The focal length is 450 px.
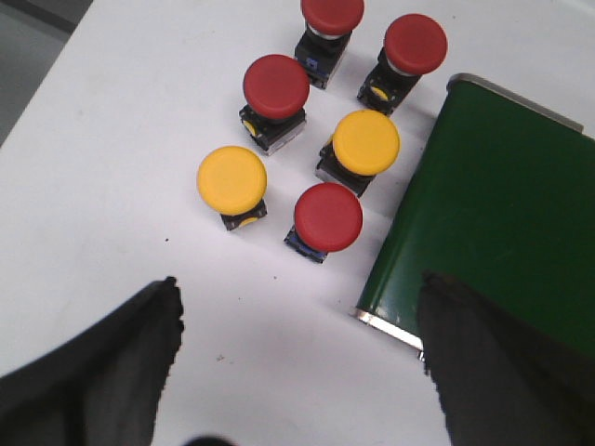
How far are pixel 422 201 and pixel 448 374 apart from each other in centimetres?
16.7

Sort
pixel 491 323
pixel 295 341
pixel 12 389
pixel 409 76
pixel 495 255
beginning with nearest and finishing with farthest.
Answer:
pixel 12 389, pixel 491 323, pixel 495 255, pixel 409 76, pixel 295 341

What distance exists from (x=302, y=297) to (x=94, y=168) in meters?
0.171

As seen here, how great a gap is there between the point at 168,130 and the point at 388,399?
0.240 metres

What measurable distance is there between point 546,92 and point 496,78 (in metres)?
0.040

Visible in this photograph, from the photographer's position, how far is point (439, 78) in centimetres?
35.3

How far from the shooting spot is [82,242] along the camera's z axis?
310mm

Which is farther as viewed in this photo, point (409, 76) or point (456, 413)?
point (409, 76)

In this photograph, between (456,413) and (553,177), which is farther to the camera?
(553,177)

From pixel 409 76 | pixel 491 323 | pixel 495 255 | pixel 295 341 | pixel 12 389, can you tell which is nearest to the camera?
pixel 12 389

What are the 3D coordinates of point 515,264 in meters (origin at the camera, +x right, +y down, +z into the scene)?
(0.123, 0.035, 0.260)

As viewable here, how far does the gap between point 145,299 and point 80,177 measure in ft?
0.807

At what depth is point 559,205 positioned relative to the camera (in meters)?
0.268

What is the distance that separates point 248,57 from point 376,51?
98 millimetres

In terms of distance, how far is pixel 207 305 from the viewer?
30.9 cm

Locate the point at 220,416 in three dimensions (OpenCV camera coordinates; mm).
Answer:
(-50, 139, 297)

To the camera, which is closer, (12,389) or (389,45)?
(12,389)

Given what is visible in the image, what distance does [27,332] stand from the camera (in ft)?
0.974

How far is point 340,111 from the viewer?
0.342m

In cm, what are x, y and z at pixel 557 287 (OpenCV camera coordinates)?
(14.6, 4.8, 25.9)

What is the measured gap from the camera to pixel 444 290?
11.0cm

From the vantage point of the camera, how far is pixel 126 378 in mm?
88

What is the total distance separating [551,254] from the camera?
262mm
